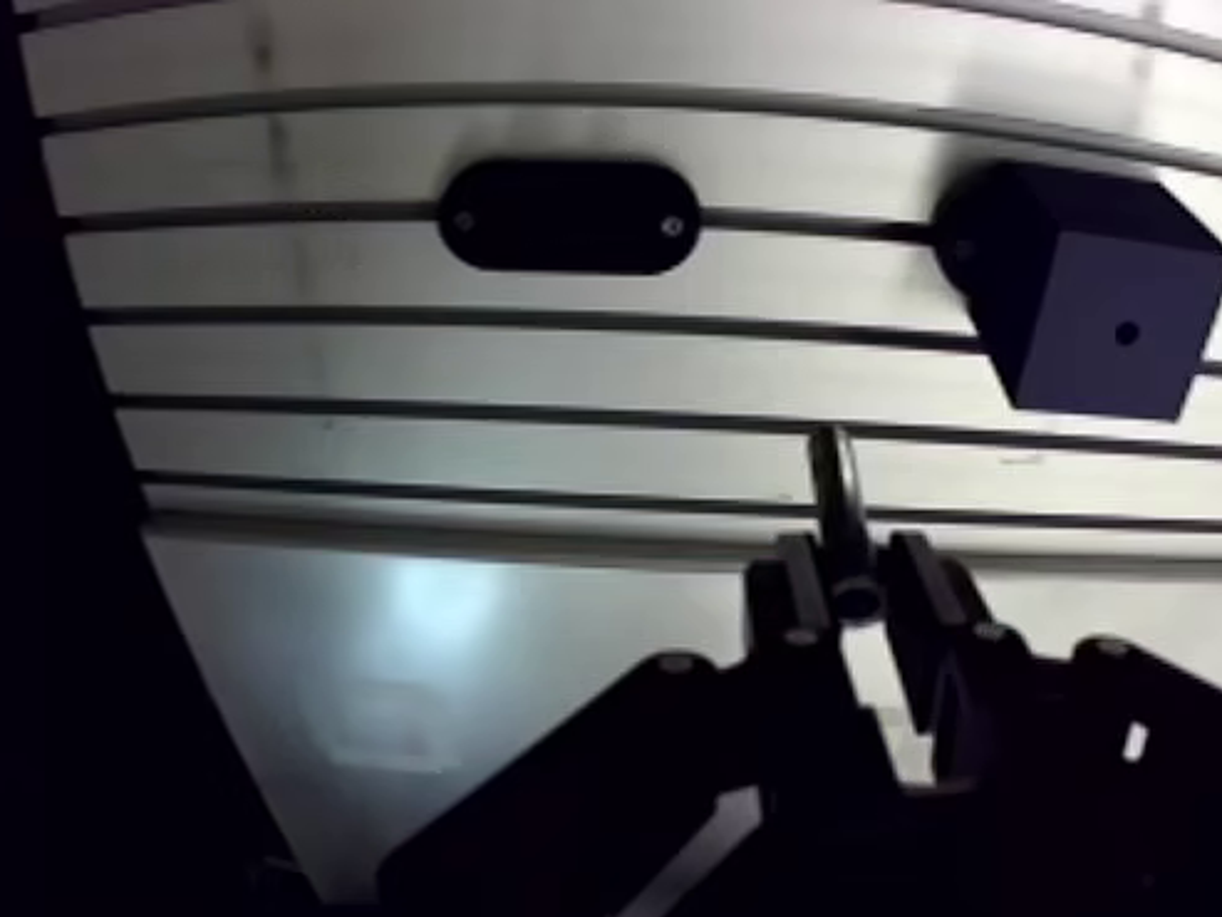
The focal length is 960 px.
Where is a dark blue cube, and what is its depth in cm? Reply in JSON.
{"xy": [1099, 293], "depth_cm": 30.8}
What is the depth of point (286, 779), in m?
0.61
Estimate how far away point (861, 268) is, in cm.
38.3
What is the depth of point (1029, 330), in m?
0.32
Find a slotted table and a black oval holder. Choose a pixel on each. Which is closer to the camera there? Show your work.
Slotted table: at (628, 372), depth ≈ 41.7 cm
Black oval holder: at (566, 219), depth ≈ 35.0 cm
Depths: 35.0 < 41.7
Answer: black oval holder
